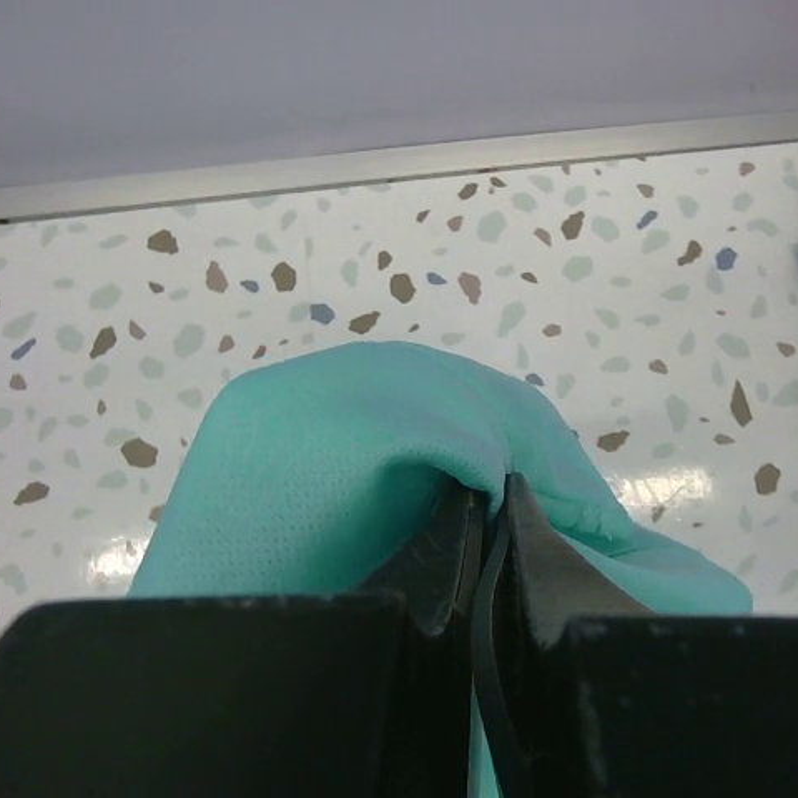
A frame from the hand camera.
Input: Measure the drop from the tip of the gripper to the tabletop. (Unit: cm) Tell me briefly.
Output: The tips are 22.1 centimetres up.
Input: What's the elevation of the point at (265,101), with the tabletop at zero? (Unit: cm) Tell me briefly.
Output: It's 3.9 centimetres up.
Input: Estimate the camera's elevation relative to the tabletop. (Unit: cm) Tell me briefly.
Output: The camera is at 37.1 centimetres.
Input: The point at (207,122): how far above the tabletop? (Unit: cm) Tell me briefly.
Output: It's 2.6 centimetres up.
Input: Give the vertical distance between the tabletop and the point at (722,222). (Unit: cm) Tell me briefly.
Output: It's 0.0 centimetres up.
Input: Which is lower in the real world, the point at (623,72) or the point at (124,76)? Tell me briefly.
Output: The point at (623,72) is lower.
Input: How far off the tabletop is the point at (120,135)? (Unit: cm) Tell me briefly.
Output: It's 2.3 centimetres up.
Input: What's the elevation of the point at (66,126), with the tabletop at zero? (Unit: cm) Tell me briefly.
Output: Its height is 3.5 centimetres.
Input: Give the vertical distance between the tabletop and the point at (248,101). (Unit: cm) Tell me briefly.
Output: It's 4.0 centimetres up.
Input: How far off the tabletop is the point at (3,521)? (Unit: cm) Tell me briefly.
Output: It's 0.0 centimetres up.
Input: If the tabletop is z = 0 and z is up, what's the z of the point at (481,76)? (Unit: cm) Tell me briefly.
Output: Its height is 4.3 centimetres.
